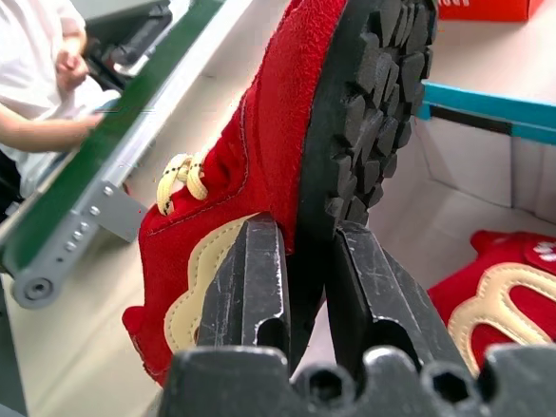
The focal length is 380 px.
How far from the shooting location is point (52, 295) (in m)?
0.353

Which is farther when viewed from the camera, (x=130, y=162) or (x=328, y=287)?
(x=130, y=162)

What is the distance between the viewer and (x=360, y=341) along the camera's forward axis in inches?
2.51

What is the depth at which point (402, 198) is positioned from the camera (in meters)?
0.242

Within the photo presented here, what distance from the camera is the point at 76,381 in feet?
1.009

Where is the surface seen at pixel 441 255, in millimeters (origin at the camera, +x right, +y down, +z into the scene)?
(95, 28, 219)

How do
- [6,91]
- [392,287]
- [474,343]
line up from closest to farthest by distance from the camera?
[392,287]
[474,343]
[6,91]

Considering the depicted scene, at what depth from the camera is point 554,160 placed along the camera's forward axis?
0.164m

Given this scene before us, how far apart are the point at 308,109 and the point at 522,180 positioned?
0.523 feet

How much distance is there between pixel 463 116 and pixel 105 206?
0.320 m

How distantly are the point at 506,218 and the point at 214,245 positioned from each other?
0.583ft

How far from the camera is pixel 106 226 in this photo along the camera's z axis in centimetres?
37.1

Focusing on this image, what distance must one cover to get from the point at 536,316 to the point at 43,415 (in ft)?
1.184

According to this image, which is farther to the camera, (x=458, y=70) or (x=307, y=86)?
(x=458, y=70)

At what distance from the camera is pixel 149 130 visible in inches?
16.23

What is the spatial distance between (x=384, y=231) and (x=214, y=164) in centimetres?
14.9

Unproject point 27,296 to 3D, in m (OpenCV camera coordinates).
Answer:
(-0.225, 0.079, 0.330)

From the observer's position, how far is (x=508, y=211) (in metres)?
0.212

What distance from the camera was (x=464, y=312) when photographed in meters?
0.167

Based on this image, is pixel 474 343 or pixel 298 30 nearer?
pixel 298 30

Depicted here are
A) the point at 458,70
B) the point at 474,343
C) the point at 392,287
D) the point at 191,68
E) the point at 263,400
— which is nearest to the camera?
the point at 263,400

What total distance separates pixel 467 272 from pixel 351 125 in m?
0.139

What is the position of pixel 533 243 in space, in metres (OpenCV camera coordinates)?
(0.122, 0.017, 0.179)
